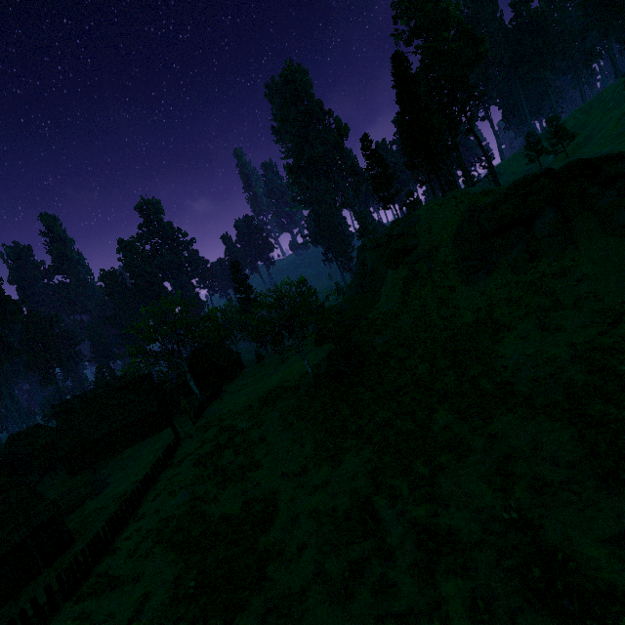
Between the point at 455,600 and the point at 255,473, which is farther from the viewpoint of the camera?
the point at 255,473

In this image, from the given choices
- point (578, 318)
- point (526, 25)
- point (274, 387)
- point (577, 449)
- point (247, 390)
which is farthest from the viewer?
point (526, 25)

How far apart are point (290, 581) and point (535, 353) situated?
1575 cm

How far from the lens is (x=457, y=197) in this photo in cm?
3291

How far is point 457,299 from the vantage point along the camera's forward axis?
25875mm

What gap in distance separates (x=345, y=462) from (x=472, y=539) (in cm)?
824

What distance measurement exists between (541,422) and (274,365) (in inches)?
1770

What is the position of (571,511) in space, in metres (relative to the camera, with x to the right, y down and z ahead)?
(8.15, 6.25, 9.82)

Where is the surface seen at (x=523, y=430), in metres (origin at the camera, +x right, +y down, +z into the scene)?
(9.10, 5.07, 13.45)

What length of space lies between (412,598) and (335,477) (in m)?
7.74

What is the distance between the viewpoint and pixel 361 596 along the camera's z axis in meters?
10.4

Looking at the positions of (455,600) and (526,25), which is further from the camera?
(526,25)

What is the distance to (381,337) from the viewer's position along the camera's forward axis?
30453 mm

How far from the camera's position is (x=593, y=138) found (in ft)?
182

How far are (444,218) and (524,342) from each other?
18377mm

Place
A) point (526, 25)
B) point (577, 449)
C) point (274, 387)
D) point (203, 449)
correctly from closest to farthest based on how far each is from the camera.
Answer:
point (577, 449) → point (203, 449) → point (274, 387) → point (526, 25)

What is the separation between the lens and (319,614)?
10578 mm

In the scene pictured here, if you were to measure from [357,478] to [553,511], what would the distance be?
8387mm

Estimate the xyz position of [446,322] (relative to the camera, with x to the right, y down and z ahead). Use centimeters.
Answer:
(1078, 82, 2509)

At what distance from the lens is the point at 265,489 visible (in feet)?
63.0

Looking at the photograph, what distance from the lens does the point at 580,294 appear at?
18219 millimetres

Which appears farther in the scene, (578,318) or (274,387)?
(274,387)

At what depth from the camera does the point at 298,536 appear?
14.6 metres
